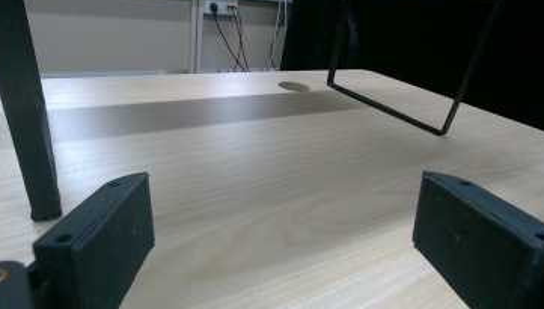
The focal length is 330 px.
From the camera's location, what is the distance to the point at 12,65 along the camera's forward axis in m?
0.115

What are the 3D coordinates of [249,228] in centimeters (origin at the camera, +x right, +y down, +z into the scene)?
(-1.1, 3.7, 16.2)

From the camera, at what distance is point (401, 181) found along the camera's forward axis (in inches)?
9.26

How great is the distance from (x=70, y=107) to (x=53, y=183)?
5.84 inches

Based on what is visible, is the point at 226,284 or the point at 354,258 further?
the point at 354,258

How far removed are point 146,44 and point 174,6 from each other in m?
0.176

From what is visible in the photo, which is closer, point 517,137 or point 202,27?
point 517,137

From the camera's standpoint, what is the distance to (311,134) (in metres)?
0.284

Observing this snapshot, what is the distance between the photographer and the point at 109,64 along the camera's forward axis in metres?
1.198

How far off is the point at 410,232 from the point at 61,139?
0.740ft

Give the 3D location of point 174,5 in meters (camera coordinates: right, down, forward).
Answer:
(-0.373, -0.567, 1.243)

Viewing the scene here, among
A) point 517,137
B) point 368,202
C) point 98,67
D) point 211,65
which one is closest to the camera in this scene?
point 368,202

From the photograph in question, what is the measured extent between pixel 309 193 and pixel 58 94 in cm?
24.4

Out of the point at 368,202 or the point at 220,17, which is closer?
the point at 368,202

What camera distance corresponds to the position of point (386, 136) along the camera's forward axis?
0.307 metres

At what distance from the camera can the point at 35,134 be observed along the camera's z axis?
0.128 meters

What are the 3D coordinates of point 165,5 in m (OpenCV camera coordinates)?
(-0.402, -0.560, 1.225)

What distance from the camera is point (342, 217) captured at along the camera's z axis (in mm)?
183

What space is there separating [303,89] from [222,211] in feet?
0.892

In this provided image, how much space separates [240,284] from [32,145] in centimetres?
10.2

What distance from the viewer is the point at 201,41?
1.360 m

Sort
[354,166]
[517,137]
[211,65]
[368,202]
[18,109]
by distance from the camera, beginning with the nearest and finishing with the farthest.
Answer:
1. [18,109]
2. [368,202]
3. [354,166]
4. [517,137]
5. [211,65]

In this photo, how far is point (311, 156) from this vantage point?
24.8 cm
